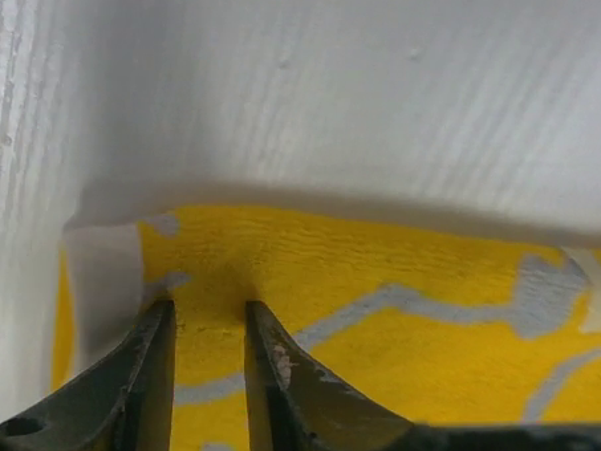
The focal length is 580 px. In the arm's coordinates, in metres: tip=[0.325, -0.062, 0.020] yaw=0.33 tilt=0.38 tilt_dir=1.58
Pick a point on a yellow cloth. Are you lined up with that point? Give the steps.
Yellow cloth: pixel (447, 320)
Going straight down, the gripper lands at: (207, 306)
Offset right in the image ≈ 0.070 m
Offset up in the image ≈ -0.014 m
Image right, in the arm's axes = (cos(yaw), sin(yaw)) = (cos(0.33), sin(0.33)) = (0.946, 0.324)
Image up, in the arm's axes = (-sin(yaw), cos(yaw)) = (-0.324, 0.946)
Move = offset right × image right + offset up × image up = 0.070 × (0.946, 0.324) + (-0.014) × (-0.324, 0.946) = (0.071, 0.009) m
New position = tip + move = (0.325, -0.062) + (0.071, 0.009) = (0.396, -0.053) m
Distance to move = √(0.071² + 0.009²) = 0.072 m
Lined up (within 0.02 m)? 0.072 ≥ 0.02, so no
